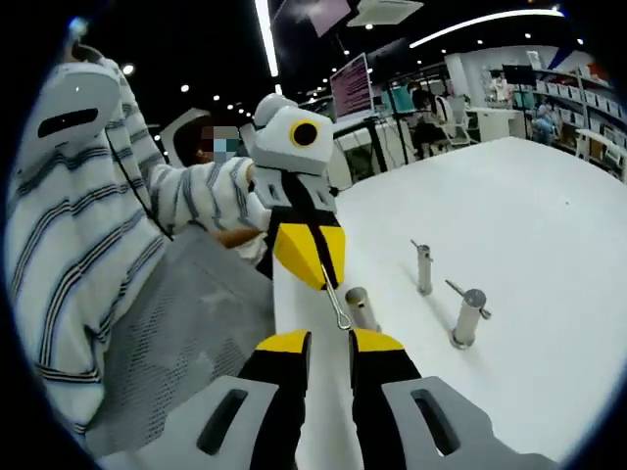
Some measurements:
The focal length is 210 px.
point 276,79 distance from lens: 3952 millimeters.
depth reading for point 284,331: 240 millimeters.
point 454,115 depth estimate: 1792 millimeters.
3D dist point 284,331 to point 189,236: 190 millimeters.
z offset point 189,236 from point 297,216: 106 millimeters.
